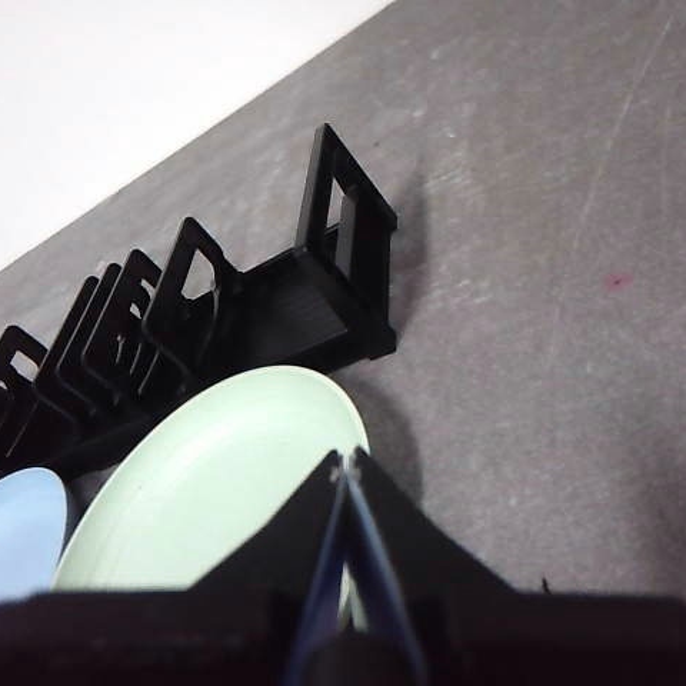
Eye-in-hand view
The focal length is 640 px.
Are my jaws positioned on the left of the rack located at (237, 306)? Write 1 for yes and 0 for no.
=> 0
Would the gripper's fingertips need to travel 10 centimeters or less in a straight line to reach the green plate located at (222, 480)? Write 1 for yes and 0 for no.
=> 0
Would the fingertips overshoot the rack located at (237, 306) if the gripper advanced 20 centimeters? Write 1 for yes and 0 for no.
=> 0
